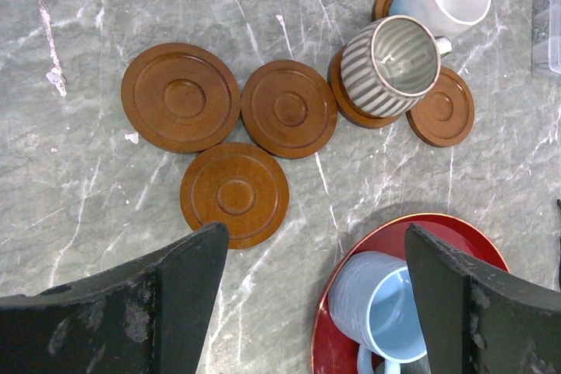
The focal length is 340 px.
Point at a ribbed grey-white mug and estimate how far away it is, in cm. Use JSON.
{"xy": [393, 52], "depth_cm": 38.3}
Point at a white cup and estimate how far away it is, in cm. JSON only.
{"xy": [446, 15], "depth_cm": 35.1}
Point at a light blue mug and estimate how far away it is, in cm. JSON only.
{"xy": [385, 327], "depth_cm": 35.8}
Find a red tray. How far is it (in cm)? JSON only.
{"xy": [334, 348], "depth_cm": 37.2}
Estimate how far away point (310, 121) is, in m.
0.380
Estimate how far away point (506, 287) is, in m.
0.078
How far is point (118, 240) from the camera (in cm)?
31.1
